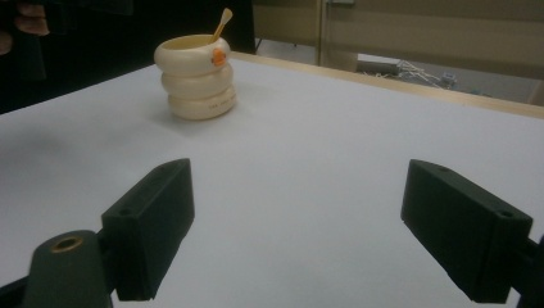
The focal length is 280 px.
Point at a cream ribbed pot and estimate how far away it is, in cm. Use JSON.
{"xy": [195, 77], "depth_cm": 36.4}
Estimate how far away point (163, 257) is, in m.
0.076
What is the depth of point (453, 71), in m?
2.072
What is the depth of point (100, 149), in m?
0.355
